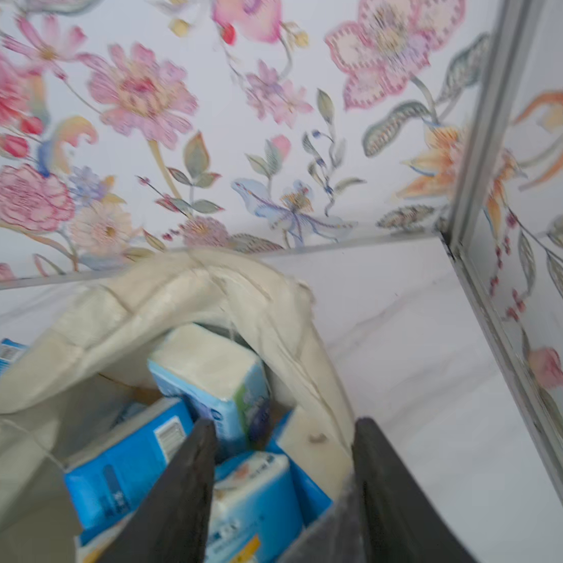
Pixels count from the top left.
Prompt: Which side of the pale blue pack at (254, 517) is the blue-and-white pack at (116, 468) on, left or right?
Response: Left

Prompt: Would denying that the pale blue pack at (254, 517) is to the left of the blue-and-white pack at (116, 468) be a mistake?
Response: No

